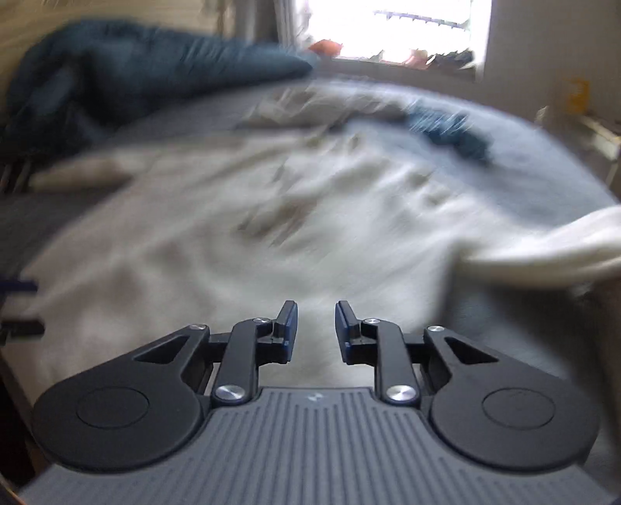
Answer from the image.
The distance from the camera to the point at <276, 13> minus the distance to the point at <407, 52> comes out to -0.49 m.
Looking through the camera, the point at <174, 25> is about 1.12 m away.
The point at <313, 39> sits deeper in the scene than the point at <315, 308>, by 1.81 m.
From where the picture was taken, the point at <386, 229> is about 0.27 m away.
